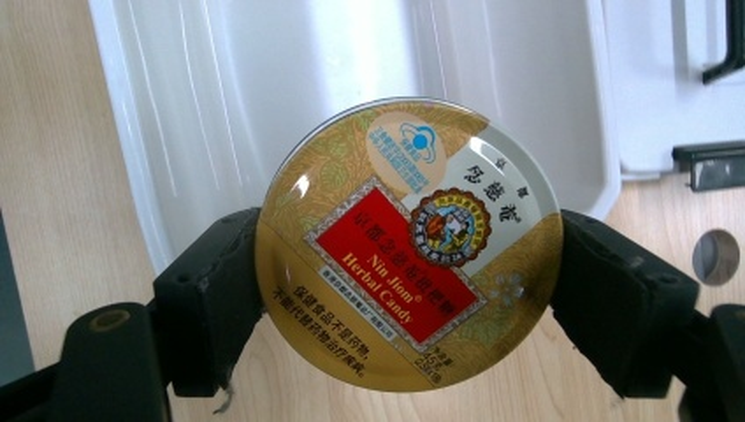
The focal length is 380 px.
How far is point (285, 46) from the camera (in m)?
0.245
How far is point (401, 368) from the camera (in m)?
0.088
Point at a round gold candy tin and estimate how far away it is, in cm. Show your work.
Pixel: (410, 234)
Edge pixels: (300, 352), (511, 141)
Span in pixels = √((511 - 300)² + (352 - 141)²) = 298 px
Physical span ≈ 6.6 cm
Distance from the camera = focal length · physical span / span in pixels = 380 · 6.6 / 298 = 8.4 cm
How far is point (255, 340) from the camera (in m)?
0.251
